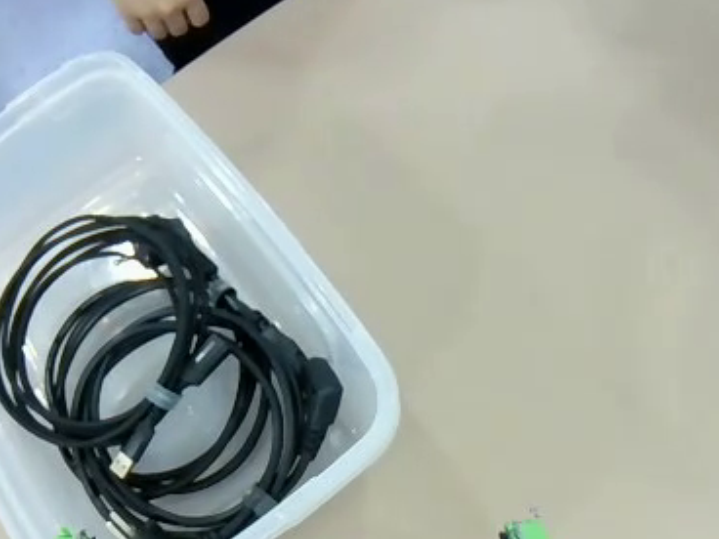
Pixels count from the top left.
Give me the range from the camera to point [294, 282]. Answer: Depth: 385 millimeters.
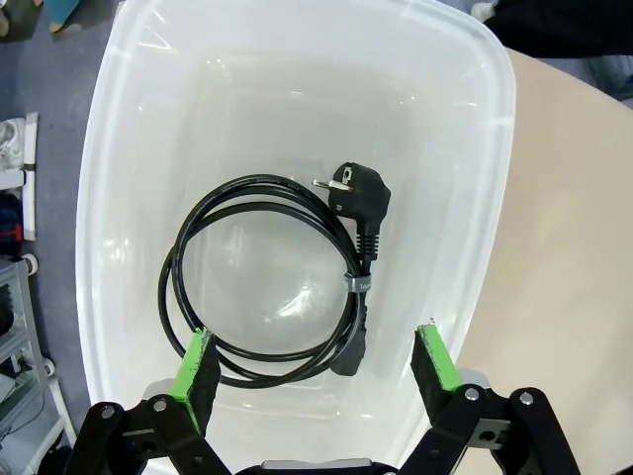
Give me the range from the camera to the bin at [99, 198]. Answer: Depth: 159 millimeters.
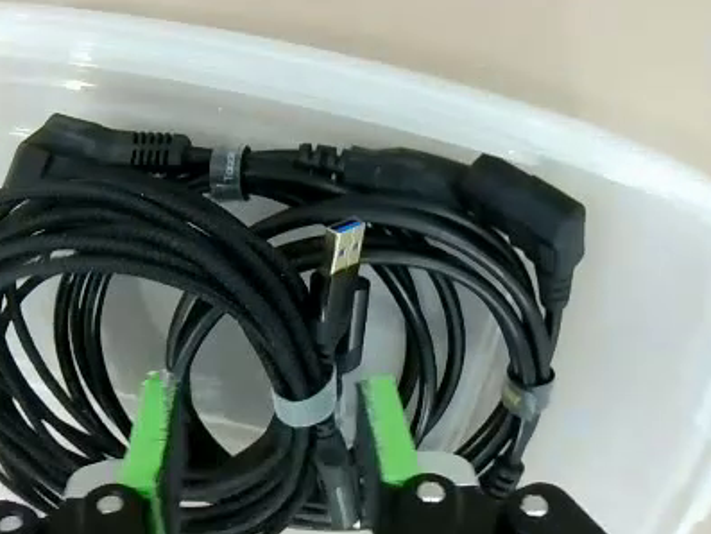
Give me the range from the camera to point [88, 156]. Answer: Depth: 206 millimeters.
